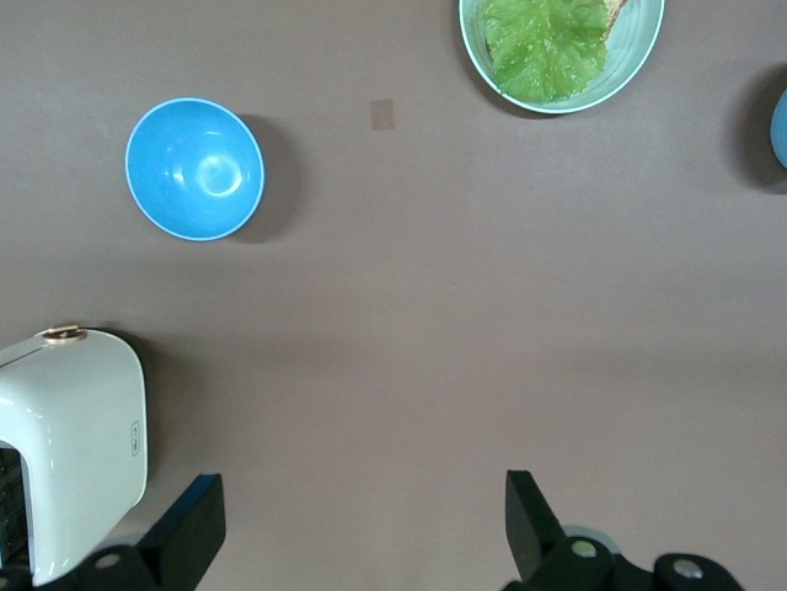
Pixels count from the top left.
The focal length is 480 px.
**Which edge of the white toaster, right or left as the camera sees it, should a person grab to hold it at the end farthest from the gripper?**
Left

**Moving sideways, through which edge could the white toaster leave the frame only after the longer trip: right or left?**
Right

